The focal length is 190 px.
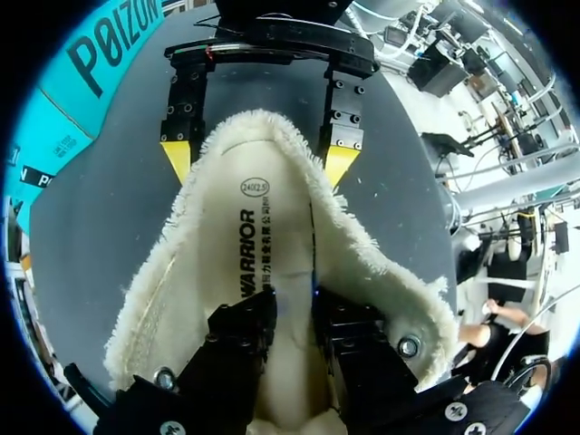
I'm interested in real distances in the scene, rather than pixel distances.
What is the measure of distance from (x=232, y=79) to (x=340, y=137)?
135mm

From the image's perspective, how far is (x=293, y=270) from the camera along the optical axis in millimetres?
106

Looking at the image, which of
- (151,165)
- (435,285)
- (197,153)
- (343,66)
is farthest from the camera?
(435,285)

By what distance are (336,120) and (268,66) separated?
132 millimetres

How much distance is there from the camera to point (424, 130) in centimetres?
117.4

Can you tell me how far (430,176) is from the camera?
17.2cm

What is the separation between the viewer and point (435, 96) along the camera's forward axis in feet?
4.36

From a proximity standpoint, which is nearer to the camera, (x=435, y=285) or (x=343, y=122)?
(x=343, y=122)

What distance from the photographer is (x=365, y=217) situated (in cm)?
14.8

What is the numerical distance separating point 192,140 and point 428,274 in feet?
0.73

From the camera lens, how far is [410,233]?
155 mm

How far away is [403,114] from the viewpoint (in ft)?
0.59

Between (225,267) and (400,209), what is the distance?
0.492 feet

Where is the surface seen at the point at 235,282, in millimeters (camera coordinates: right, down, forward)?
(-34, 34, 103)

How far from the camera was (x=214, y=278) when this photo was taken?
0.10 meters

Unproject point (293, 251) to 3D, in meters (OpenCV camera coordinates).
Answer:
(-0.001, 0.016, 0.107)

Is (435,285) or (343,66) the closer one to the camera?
(343,66)

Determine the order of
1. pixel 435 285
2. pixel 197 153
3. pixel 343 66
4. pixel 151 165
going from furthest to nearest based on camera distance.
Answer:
1. pixel 435 285
2. pixel 151 165
3. pixel 197 153
4. pixel 343 66

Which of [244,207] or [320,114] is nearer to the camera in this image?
[244,207]

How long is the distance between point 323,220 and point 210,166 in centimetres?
7.3

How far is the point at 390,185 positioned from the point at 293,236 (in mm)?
109

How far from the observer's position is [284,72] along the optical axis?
155 mm

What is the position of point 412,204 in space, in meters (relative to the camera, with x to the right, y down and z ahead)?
(0.113, -0.018, 0.160)
